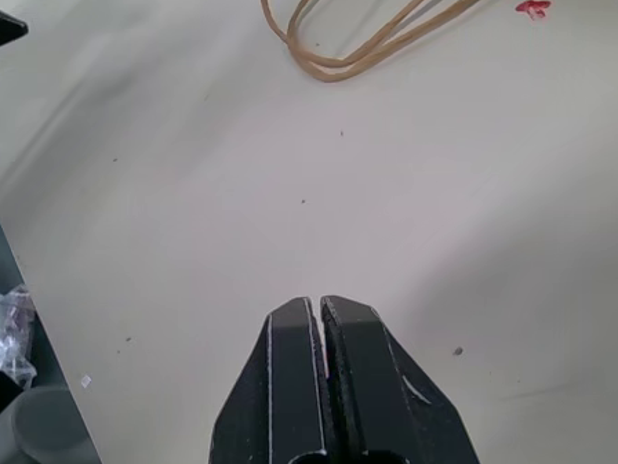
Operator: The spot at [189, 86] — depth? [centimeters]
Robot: 29.7 centimeters
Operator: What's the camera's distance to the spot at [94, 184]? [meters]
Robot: 0.294 meters
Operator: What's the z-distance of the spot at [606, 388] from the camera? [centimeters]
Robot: 13.8 centimeters
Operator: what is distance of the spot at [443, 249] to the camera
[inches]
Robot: 7.1 inches
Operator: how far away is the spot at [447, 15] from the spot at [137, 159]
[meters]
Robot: 0.163 meters
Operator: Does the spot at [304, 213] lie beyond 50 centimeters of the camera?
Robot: no
